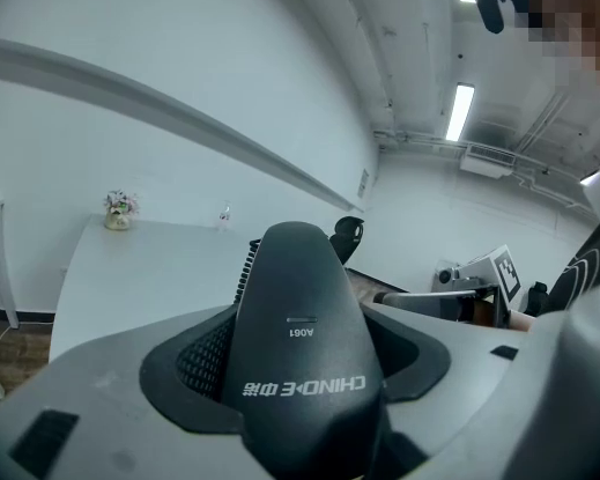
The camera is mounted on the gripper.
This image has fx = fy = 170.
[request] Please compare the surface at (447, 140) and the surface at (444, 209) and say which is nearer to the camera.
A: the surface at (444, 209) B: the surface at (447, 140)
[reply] B: the surface at (447, 140)
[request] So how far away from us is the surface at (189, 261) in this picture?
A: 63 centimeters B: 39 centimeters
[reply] A: 63 centimeters
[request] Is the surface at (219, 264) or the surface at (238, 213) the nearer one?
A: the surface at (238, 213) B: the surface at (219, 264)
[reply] B: the surface at (219, 264)
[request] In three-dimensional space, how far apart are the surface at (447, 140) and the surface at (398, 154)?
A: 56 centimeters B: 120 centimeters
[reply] B: 120 centimeters
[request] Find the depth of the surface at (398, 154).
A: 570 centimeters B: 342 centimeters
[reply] B: 342 centimeters
